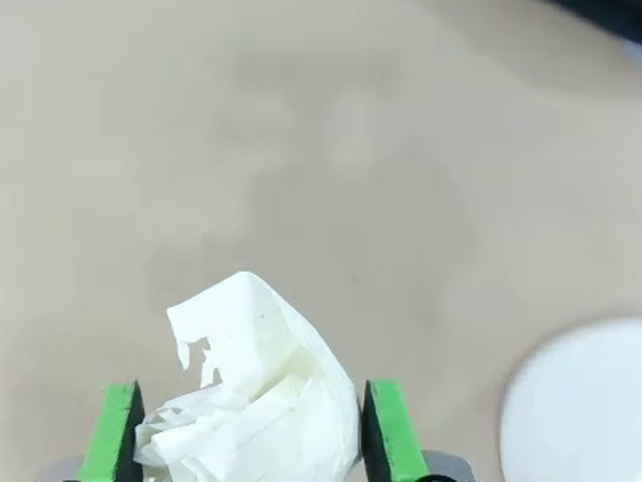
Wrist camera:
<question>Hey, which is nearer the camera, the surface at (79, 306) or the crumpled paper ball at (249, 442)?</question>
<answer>the crumpled paper ball at (249, 442)</answer>
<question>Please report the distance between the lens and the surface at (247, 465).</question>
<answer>12.2 centimeters</answer>
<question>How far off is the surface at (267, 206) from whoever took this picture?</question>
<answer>29.1 centimeters</answer>
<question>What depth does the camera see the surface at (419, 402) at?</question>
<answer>31.5 centimeters</answer>
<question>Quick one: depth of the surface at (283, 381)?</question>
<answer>12.9 centimeters</answer>
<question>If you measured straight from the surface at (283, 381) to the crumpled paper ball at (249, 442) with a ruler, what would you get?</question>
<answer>1.6 centimeters</answer>
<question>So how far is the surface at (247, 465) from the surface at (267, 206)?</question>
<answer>18.2 centimeters</answer>
